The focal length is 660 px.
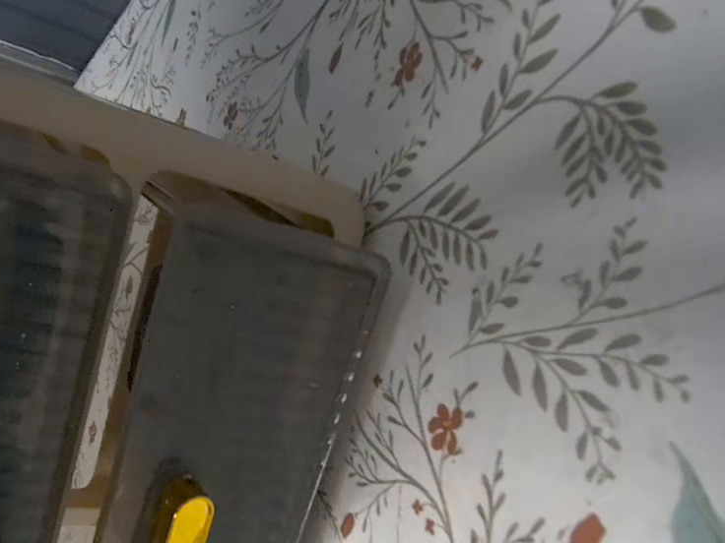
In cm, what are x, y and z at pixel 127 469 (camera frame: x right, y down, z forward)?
(-6.2, 4.9, 16.5)

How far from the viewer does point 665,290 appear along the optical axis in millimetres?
145

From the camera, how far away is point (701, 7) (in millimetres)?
153

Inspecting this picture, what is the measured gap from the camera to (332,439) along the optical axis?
0.203m

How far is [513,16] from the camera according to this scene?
0.196 metres

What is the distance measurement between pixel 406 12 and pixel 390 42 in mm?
10

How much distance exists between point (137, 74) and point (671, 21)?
0.423 m

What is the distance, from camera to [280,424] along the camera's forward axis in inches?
7.39

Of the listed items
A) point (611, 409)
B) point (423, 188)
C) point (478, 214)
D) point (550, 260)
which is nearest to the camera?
point (611, 409)

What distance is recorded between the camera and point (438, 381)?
0.623ft

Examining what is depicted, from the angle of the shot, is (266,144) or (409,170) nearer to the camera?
(409,170)

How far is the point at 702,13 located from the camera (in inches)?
6.02

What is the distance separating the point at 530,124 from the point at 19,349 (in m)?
0.137

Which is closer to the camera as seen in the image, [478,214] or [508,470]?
[508,470]

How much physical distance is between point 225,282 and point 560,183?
86mm

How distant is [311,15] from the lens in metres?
0.293

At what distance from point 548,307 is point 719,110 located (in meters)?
0.051

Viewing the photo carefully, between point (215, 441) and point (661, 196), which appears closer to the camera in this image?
point (661, 196)

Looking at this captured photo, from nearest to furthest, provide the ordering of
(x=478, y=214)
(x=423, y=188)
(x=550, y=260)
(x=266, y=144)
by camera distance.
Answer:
(x=550, y=260) < (x=478, y=214) < (x=423, y=188) < (x=266, y=144)

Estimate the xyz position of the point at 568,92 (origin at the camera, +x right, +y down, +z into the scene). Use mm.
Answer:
(49, -40, 175)

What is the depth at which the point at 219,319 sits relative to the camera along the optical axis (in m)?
0.168

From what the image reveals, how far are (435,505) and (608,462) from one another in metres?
0.053

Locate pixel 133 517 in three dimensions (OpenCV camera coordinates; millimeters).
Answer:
(-63, 63, 169)
